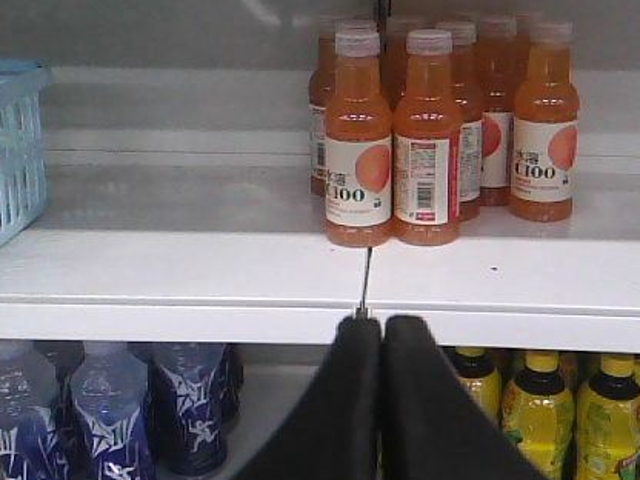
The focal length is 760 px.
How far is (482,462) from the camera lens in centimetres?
7.8

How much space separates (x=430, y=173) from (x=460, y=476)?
2.015ft

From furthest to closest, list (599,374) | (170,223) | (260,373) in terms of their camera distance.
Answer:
(260,373)
(170,223)
(599,374)

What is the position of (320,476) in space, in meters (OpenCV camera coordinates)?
(0.000, 0.023, 0.076)

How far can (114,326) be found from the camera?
2.089 ft

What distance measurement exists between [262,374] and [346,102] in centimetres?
49.6

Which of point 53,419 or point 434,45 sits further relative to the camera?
point 53,419

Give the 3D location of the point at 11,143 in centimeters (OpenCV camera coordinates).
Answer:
(-28.0, -8.9, 71.8)

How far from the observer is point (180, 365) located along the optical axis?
32.01 inches

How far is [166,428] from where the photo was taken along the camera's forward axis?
850mm

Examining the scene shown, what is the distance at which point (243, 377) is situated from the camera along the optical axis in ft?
3.400

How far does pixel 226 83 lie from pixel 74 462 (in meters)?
0.444

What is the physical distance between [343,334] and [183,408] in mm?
763

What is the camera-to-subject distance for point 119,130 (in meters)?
0.943

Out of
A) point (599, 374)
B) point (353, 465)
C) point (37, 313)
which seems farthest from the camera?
point (599, 374)

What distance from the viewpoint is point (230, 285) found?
654 mm

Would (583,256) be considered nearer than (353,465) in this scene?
No

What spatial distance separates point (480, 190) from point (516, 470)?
727mm

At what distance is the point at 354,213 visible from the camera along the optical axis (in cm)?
69.9

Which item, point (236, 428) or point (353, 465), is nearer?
point (353, 465)

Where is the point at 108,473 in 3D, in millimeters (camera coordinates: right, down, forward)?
(-204, 226, 784)

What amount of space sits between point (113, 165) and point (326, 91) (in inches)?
12.52

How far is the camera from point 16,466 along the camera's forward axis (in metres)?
0.784
